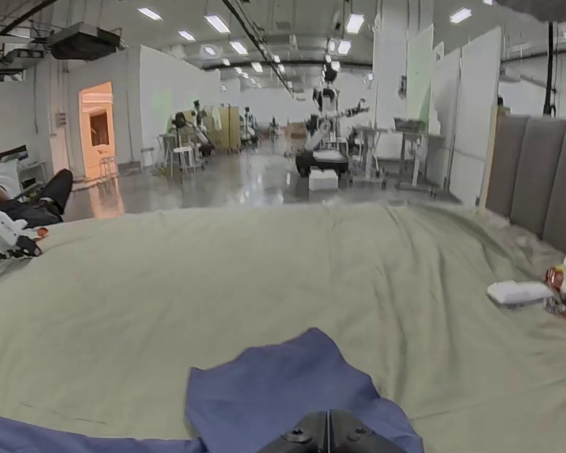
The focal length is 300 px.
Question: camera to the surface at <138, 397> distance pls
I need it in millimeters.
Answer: In camera coordinates, the surface at <138, 397> has a depth of 269 mm.

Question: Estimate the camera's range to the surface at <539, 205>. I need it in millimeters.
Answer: The depth of the surface at <539, 205> is 606 mm.

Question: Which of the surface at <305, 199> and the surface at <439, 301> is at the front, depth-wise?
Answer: In the depth comparison of the surface at <305, 199> and the surface at <439, 301>, the closer one is the surface at <439, 301>.

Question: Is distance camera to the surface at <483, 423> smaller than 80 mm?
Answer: no

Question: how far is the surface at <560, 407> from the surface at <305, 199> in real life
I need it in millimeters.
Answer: The Euclidean distance from the surface at <305, 199> to the surface at <560, 407> measures 2982 mm.

